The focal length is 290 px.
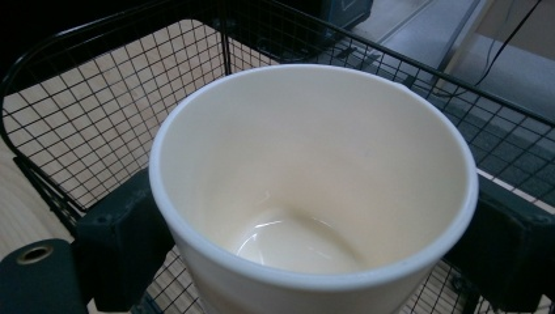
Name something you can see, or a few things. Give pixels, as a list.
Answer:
- cream cup (314, 196)

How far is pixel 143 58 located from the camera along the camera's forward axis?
0.45 m

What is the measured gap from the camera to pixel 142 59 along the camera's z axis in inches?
17.57

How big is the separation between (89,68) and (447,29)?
1971 millimetres

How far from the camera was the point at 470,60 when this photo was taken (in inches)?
59.15

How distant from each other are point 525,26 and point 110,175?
1461 mm

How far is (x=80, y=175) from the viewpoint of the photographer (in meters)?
0.31

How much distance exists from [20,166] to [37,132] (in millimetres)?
181

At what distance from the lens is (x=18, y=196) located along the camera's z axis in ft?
0.96

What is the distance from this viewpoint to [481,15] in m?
1.17

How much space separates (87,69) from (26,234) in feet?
0.85

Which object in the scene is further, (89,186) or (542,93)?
(542,93)

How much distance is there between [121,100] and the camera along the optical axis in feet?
1.27

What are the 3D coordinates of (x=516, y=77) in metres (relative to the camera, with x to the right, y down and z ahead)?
(1.282, -0.423, 1.512)

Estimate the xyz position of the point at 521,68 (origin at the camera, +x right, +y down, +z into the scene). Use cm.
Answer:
(135.4, -48.8, 156.3)

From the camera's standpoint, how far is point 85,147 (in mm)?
334

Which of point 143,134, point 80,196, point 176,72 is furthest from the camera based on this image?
point 176,72

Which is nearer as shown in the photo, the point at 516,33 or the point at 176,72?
the point at 176,72
